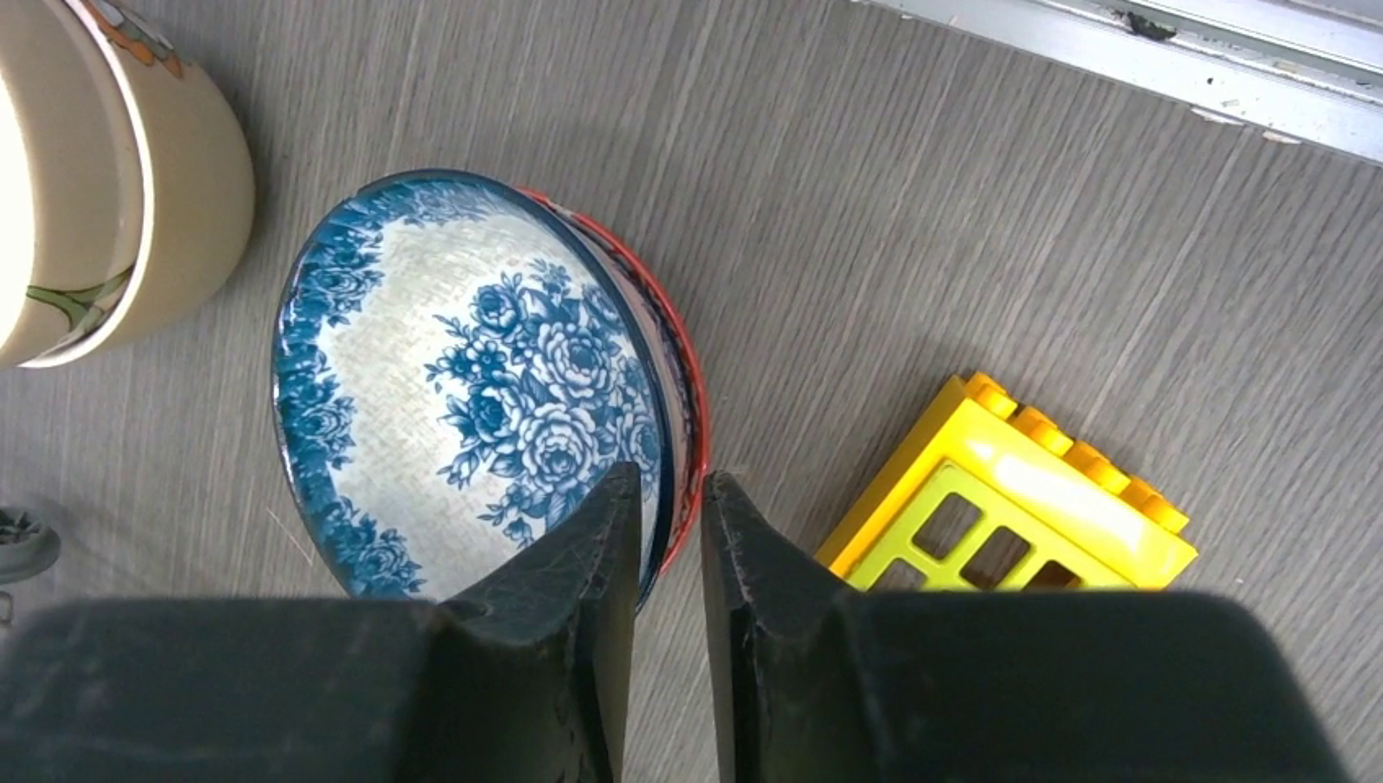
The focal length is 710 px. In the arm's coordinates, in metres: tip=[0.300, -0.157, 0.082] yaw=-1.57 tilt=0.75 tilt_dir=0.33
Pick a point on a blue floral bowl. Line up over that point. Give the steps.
Blue floral bowl: pixel (473, 390)
Spot straight below the gripper: (668, 485)
Offset right in the image ≈ -0.064 m
Offset up in the image ≈ 0.014 m
Image right, in the arm's axes = (cos(yaw), sin(yaw)) = (cos(-1.57), sin(-1.57)) = (0.001, -1.000)
Image up, in the arm's axes = (-sin(yaw), cos(yaw)) = (1.000, 0.001)
Move = offset right × image right + offset up × image up = -0.064 × (0.001, -1.000) + 0.014 × (1.000, 0.001) = (0.014, 0.064) m
Target = tip + move = (0.300, -0.157) + (0.014, 0.064) = (0.314, -0.093) m
Length of the move = √(0.014² + 0.064²) = 0.066 m
Lined up before moving (within 0.02 m)? 0.066 ≥ 0.02, so no
